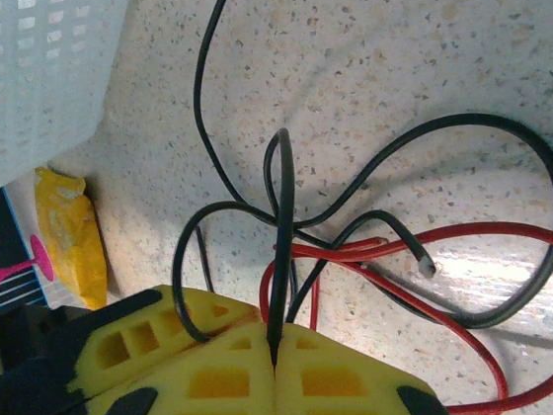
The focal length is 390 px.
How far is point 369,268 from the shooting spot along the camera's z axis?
156 millimetres

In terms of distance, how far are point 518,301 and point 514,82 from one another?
65 millimetres

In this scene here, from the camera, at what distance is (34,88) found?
0.188 meters

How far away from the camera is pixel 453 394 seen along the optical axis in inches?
5.80

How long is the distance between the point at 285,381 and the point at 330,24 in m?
0.116

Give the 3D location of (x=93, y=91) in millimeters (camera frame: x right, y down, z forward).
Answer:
(-112, -71, 232)

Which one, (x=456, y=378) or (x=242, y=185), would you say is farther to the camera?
(x=242, y=185)

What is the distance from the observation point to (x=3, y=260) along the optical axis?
667 mm

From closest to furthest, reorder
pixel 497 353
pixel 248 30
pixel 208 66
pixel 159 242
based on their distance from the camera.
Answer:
pixel 497 353 < pixel 248 30 < pixel 208 66 < pixel 159 242

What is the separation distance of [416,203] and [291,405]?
0.304ft

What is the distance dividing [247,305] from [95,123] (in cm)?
19.3

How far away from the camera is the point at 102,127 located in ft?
0.931

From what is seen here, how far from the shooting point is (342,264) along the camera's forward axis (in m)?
0.155

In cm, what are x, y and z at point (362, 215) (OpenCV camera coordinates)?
(3.2, 0.3, 14.5)

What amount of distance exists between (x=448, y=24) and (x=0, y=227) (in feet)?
2.543

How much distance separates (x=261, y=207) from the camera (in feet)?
0.620

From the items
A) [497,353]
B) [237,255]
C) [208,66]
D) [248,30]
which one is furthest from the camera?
[237,255]

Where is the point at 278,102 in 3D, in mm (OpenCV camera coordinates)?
(1, -44, 160)

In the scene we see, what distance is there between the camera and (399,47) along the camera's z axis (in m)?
0.120

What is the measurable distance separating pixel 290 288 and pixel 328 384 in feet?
0.382

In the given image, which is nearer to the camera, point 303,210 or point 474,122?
point 474,122

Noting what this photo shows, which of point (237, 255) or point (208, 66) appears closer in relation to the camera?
point (208, 66)

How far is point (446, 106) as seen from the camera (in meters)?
0.116
